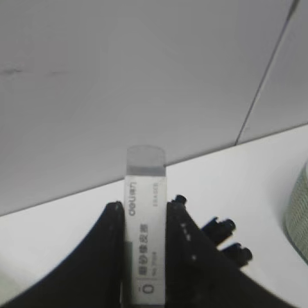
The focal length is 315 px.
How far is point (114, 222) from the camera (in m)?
0.10
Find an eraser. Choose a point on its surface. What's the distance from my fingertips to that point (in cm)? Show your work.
Where the fingertips would meet: pixel (144, 235), depth ≈ 12.0 cm
Eraser: pixel (145, 224), depth ≈ 10.3 cm
Ahead = object depth − fingertip depth = 10.3 − 12.0 = -1.7 cm
Right of the fingertips ≈ 0.0 cm
Down from the fingertips ≈ -0.9 cm
Straight-line distance = √(ahead² + right² + down²) = √((-1.7)² + 0.0² + (-0.9)²) = 1.9 cm
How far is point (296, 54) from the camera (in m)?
0.33
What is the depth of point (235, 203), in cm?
33.9
